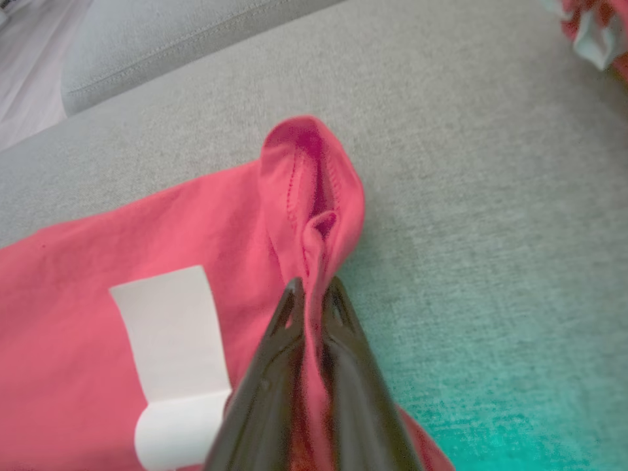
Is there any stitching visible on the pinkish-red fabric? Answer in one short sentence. Yes, a line of stitching runs along its folded hem.
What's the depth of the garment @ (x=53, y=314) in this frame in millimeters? Around 120 millimetres
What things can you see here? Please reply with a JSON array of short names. ["pinkish-red cloth", "white tag", "grey fabric surface", "grey cushion", "gripper fingers", "red and white cloth"]
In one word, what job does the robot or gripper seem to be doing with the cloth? Grasping
